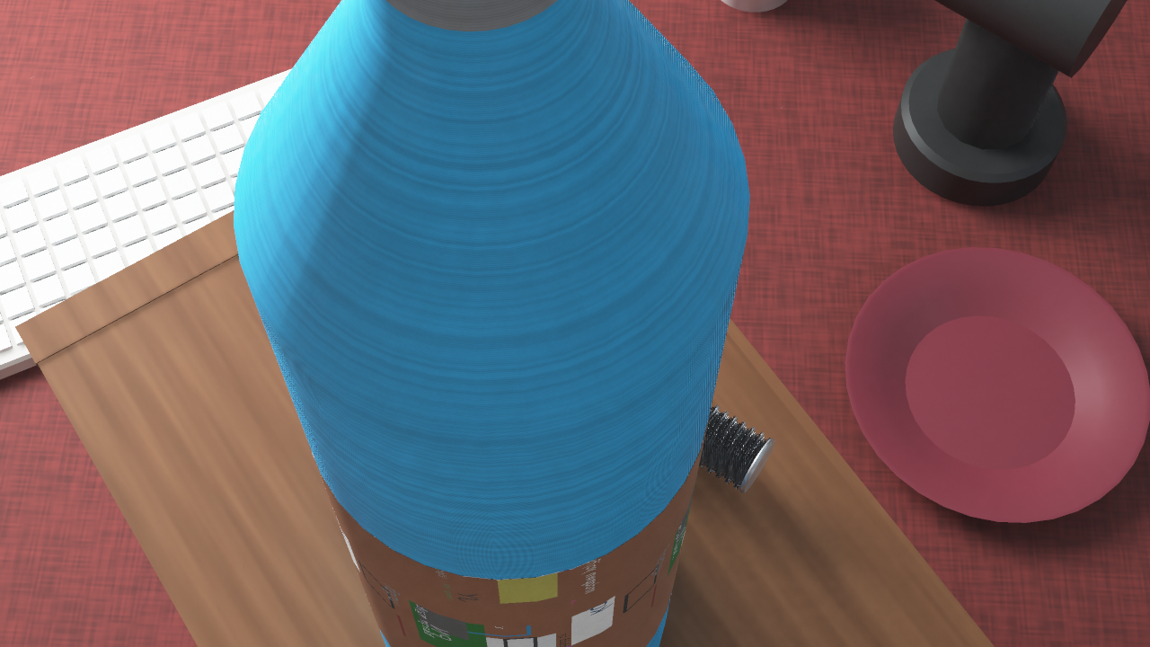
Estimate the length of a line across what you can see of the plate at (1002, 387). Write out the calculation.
True size ≈ 17.5 cm
Edge pixels: (857, 314), (1138, 455)
Apparent size = √((1138 − 857)² + (455 − 314)²) = 314 px
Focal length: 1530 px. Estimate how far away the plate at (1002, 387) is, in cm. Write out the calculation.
Distance = focal length × true size / apparent size = 1530 × 17.5 / 314 = 85.3 cm
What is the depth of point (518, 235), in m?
0.222
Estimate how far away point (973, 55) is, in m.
0.880
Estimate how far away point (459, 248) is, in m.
0.222
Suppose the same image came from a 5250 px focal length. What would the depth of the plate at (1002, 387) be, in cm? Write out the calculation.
Distance = focal length × true size / apparent size = 5250 × 17.5 / 314 = 292.6 cm
